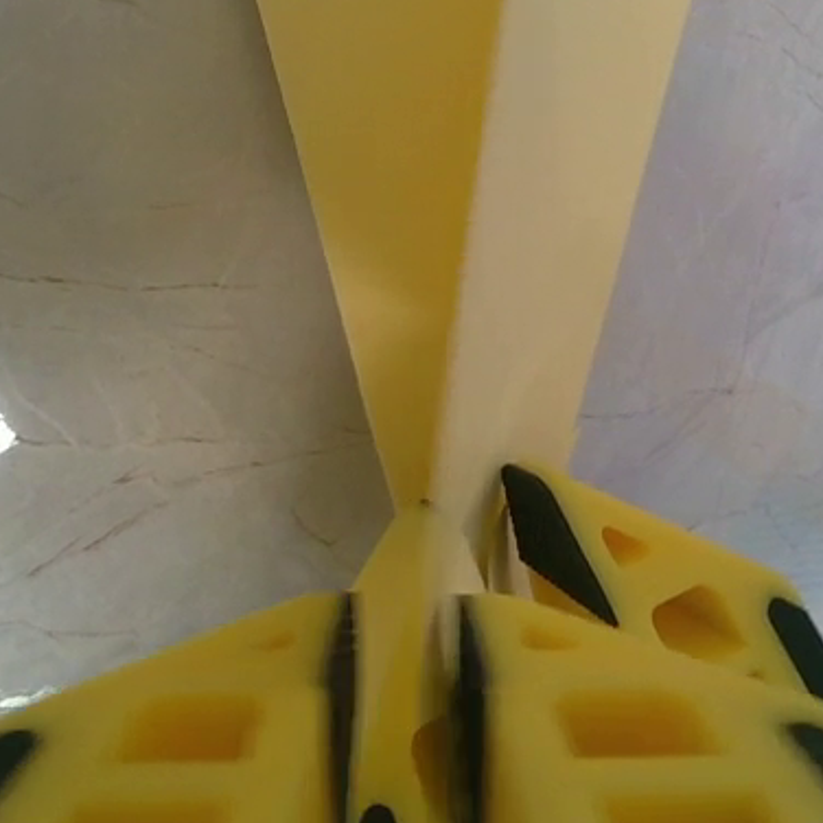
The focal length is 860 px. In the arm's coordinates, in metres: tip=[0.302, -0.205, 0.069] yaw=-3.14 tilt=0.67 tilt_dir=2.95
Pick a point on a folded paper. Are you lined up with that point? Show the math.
Folded paper: at (456, 68)
Spot straight below the gripper: (189, 400)
Gap right in the picture ≈ 0.040 m
Gap up in the picture ≈ 0.045 m
Picture right, in the arm's axes = (cos(yaw), sin(yaw)) = (cos(-3.14), sin(-3.14)) = (-1.000, -0.002)
Picture up, in the arm's axes = (-sin(yaw), cos(yaw)) = (0.002, -1.000)
Move = gap right · picture right + gap up · picture up = 0.040 · (-1.000, -0.002) + 0.045 · (0.002, -1.000) = (-0.040, -0.045) m
Goal = tip + move = (0.302, -0.205) + (-0.040, -0.045) = (0.262, -0.250) m
Length of the move = √((-0.040)² + (-0.045)²) = 0.060 m
Lined up (within 0.02 m)? 0.060 ≥ 0.02, so no
